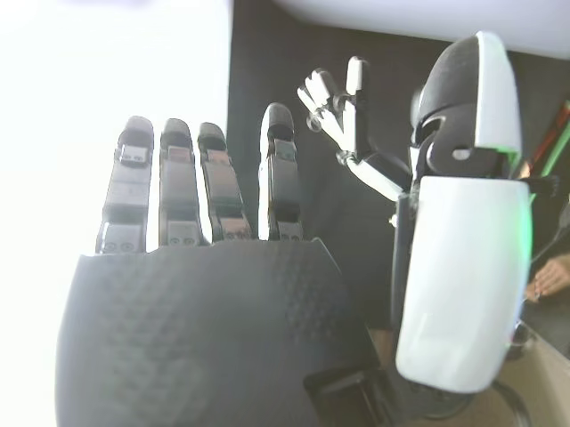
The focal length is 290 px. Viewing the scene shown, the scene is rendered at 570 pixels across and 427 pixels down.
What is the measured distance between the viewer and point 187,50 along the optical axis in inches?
21.08

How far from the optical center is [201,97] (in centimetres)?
60.6

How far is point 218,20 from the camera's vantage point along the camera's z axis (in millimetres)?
563

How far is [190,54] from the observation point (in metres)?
0.544

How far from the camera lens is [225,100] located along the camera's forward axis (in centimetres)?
66.7

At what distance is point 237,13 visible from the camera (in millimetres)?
622
